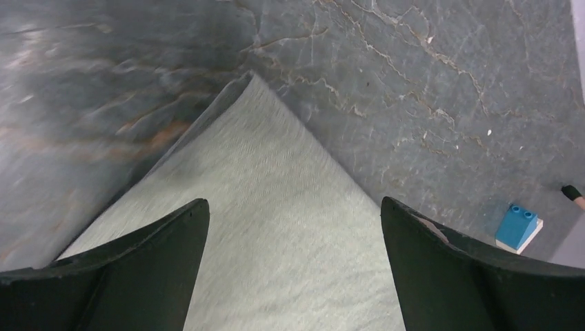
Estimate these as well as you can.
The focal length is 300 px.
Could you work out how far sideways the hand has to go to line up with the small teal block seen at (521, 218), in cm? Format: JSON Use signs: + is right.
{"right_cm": 32.4}
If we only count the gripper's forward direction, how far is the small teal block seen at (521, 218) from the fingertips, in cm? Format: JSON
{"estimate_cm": 12.8}
